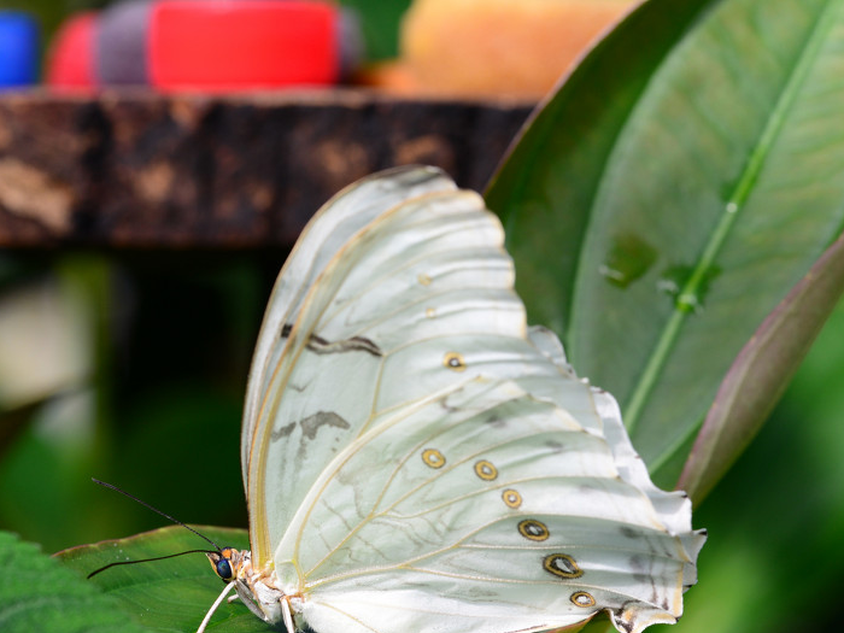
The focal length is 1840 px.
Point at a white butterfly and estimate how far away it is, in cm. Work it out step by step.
Position in the image: (435, 446)
Edges: (305, 229), (549, 628)
Span in pixels = sqrt((549 - 305)^2 + (628 - 229)^2) = 468 px
Real span: about 7.5 cm
Distance = focal length * real span / span in pixels = 1840 * 7.5 / 468 = 29.5 cm
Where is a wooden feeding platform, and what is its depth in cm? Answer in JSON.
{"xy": [98, 164], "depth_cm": 35.7}
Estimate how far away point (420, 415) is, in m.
0.298
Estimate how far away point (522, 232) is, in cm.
28.9
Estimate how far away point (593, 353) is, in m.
0.290
